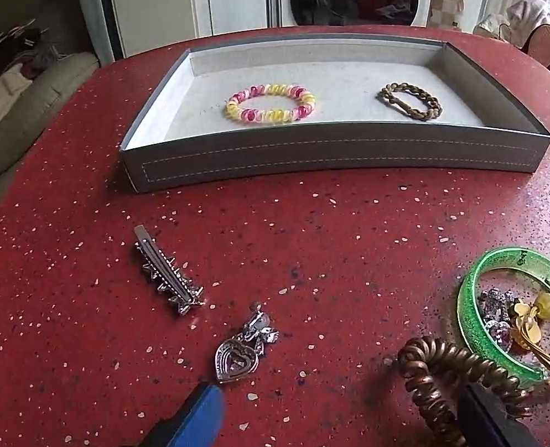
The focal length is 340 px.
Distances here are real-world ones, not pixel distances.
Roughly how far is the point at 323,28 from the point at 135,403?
0.541 meters

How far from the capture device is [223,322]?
0.147 meters

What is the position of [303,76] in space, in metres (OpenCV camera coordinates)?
(0.022, -0.148, 0.319)

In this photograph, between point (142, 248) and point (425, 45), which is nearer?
point (142, 248)

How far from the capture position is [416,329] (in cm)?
13.3

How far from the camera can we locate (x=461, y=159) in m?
0.200

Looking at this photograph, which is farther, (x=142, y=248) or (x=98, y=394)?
(x=142, y=248)

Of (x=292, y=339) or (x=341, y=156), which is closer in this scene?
(x=292, y=339)

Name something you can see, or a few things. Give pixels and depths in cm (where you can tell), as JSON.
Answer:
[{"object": "heart pendant", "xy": [238, 360], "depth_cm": 12.9}, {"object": "pink-and-yellow bead bracelet", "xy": [271, 104]}, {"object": "brown chain bracelet", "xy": [411, 99]}, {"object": "grey tray", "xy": [335, 149], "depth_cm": 19.9}, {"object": "green bangle", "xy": [468, 313]}, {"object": "brown coil tie", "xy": [437, 379]}]

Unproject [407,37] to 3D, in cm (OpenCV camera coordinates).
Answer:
(13.4, -21.8, 32.6)

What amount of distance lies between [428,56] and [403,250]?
0.963 ft

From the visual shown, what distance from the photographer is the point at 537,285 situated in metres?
0.139

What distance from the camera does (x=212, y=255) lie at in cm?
17.5

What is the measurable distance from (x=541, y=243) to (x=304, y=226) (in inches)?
5.63

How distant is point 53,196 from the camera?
0.246 meters

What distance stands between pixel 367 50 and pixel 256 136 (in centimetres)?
23.4

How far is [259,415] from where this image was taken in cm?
11.6

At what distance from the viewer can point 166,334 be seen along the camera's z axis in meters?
0.146
